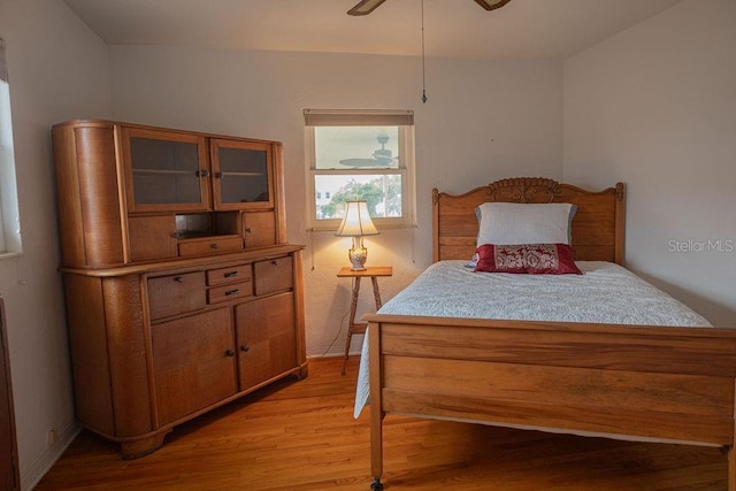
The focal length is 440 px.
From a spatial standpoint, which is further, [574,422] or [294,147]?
[294,147]

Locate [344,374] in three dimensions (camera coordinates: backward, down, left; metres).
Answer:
(-3.10, 0.91, 0.17)

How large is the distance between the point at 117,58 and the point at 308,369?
8.34 ft

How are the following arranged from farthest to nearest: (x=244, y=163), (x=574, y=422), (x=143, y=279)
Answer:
1. (x=244, y=163)
2. (x=143, y=279)
3. (x=574, y=422)

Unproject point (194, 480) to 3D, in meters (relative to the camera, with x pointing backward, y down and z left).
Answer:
(-1.95, 1.05, 0.77)

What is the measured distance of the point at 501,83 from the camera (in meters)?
3.49

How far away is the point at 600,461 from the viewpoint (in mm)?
2016

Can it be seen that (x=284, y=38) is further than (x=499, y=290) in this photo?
Yes

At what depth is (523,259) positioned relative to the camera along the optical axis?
2.79 meters

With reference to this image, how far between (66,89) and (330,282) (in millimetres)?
2060

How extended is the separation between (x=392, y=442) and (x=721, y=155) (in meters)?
2.31

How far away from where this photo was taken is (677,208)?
264 centimetres

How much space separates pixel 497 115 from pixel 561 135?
1.84 ft

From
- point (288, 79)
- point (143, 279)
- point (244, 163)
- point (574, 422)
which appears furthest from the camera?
point (288, 79)

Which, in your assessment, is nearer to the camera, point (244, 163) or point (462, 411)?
point (462, 411)

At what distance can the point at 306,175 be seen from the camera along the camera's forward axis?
132 inches

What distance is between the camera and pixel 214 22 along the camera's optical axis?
2674 millimetres

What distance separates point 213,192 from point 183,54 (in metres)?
1.21

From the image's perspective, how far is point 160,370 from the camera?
2203 millimetres

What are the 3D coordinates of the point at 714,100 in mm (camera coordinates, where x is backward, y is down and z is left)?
(-2354, -780, -1866)

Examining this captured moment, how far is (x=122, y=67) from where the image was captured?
2998 mm

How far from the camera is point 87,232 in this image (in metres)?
2.12

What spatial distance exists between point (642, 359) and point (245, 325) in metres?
2.01
